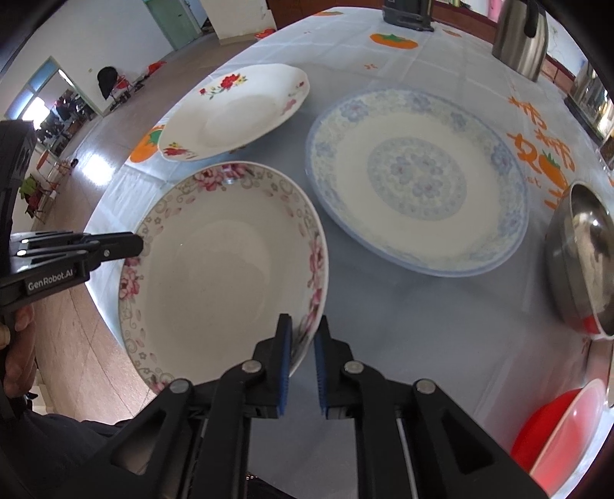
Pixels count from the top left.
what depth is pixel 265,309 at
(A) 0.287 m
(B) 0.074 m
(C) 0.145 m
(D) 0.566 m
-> (C) 0.145 m
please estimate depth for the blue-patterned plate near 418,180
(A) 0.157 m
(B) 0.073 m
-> (A) 0.157 m
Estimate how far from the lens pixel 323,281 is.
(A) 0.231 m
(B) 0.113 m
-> (B) 0.113 m
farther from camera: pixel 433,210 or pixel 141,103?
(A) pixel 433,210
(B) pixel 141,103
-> (B) pixel 141,103
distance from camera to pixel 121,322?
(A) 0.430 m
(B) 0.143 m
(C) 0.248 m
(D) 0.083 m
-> (B) 0.143 m
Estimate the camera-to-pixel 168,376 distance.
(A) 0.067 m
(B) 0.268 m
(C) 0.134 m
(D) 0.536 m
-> (C) 0.134 m
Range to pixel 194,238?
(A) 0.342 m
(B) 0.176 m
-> (B) 0.176 m
